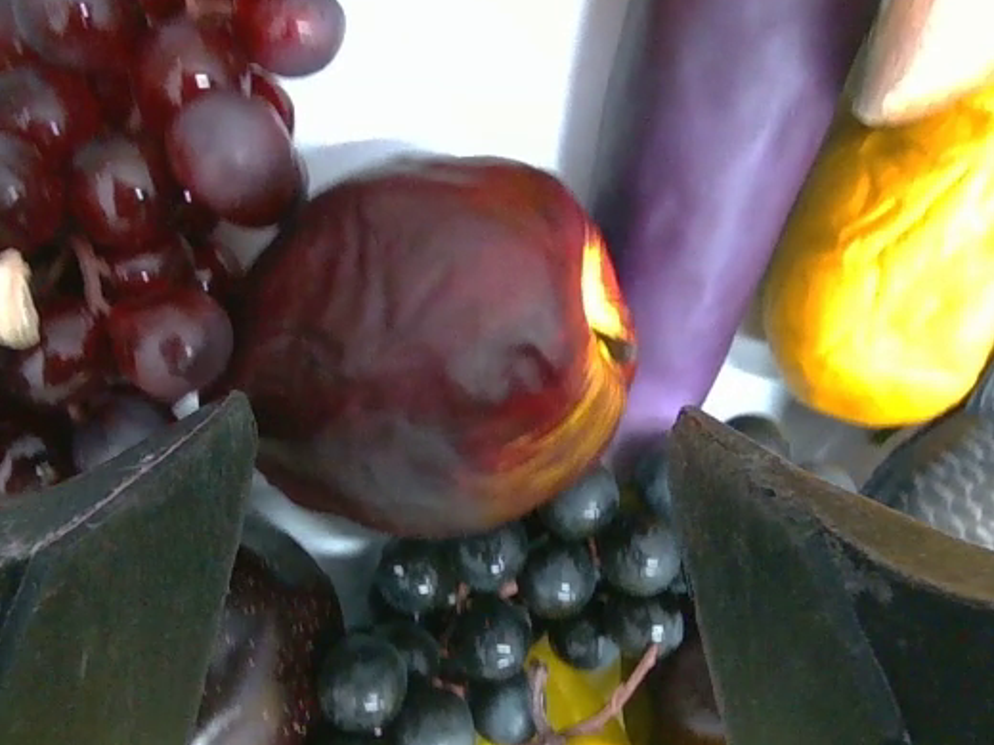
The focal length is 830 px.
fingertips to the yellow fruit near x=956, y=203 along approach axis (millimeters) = 48
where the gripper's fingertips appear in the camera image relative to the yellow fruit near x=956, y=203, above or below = below
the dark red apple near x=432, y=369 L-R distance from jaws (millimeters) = 4 left
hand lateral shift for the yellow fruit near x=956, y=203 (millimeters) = 104 right
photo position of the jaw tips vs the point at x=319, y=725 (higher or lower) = higher
